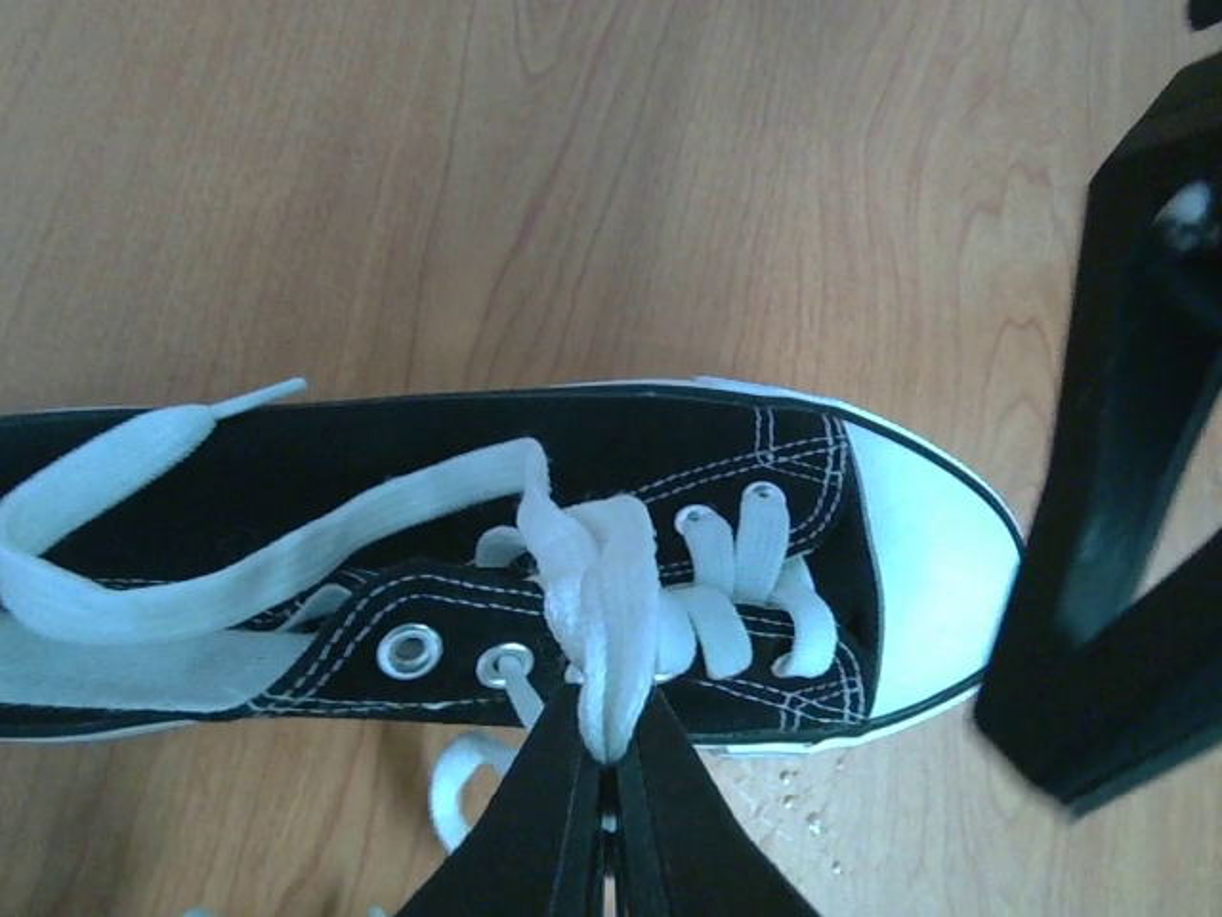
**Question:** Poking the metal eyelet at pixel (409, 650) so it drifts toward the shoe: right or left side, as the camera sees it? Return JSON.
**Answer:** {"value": "left"}

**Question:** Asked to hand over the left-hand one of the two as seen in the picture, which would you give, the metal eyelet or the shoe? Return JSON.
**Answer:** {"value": "the metal eyelet"}

